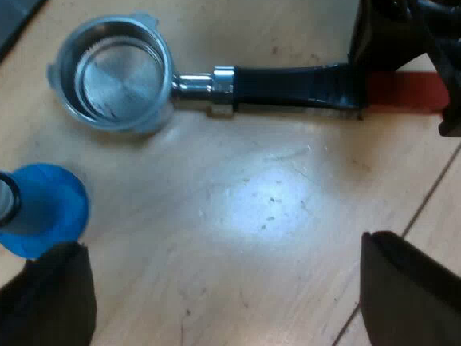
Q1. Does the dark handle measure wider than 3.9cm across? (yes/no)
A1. no

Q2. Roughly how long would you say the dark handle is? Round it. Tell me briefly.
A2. Around 7cm, longest side.

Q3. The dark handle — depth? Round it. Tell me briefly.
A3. Estimated at 26cm.

